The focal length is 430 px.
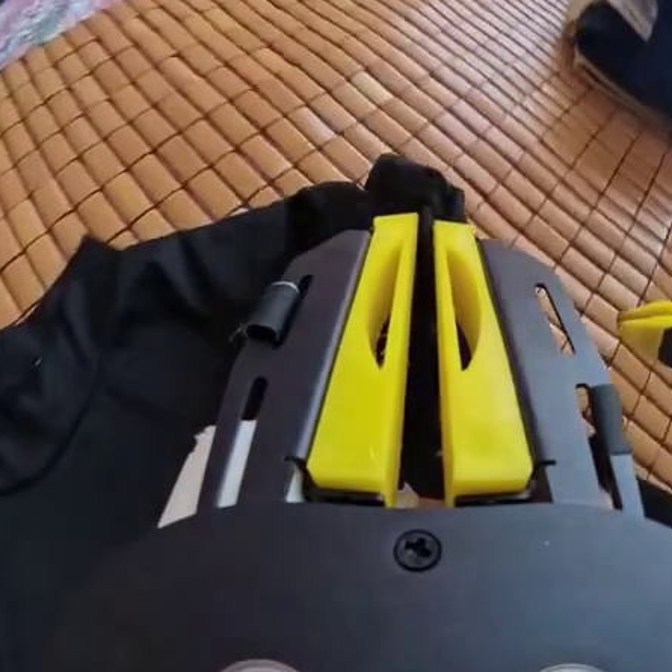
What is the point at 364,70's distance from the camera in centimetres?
30.5

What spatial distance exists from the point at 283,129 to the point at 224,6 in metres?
0.162

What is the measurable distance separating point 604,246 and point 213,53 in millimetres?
359

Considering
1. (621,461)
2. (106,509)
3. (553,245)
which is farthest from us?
(553,245)

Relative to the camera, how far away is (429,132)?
29.6 centimetres

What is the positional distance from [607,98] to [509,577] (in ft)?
1.566

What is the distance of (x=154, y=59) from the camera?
0.284 meters

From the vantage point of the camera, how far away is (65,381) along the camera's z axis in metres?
0.221

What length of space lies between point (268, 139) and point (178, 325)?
0.465 ft

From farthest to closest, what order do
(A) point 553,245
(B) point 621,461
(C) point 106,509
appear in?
(A) point 553,245
(C) point 106,509
(B) point 621,461

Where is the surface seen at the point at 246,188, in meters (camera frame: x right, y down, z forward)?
(-0.061, -0.093, 0.268)

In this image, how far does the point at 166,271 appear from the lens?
235 millimetres

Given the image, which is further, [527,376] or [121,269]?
[121,269]

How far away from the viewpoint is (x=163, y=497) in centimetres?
22.1

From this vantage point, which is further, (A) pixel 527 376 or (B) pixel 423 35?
(B) pixel 423 35

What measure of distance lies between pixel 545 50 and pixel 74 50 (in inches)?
18.58

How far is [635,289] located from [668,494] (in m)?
0.164

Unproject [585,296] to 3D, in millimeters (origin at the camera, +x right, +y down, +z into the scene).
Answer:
(182, -22, 278)

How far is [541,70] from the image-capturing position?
13.15 inches

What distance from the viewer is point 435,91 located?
307 millimetres

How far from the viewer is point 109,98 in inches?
10.81

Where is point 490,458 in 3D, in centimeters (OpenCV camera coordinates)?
(2.4, 2.1, 6.7)

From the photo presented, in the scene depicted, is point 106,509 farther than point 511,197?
No
